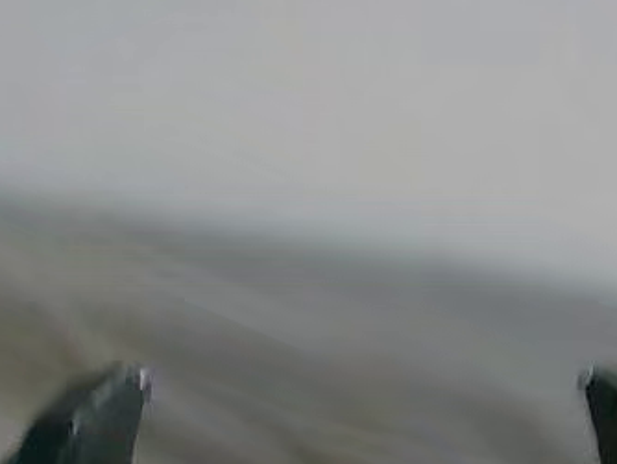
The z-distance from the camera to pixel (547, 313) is 21.7 cm.
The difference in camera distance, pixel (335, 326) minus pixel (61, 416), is 14.9 cm.
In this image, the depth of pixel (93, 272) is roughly 24.5 cm.
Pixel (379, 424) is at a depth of 25.6 cm.
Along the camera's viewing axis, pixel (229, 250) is 23.2 cm out.
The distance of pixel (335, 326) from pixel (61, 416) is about 15.4 cm.
